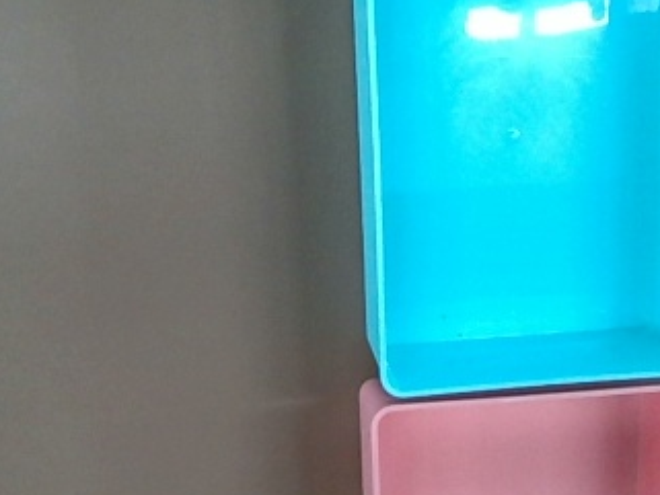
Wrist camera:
Q: Give the depth of the blue bin @ x=556, y=101 relative to the camera.
A: About 0.61 m.
Q: At what distance from the camera does point x=580, y=165 appear?
A: About 0.62 m.
Q: How far does the camera sit from point x=593, y=5?
A: About 0.61 m.
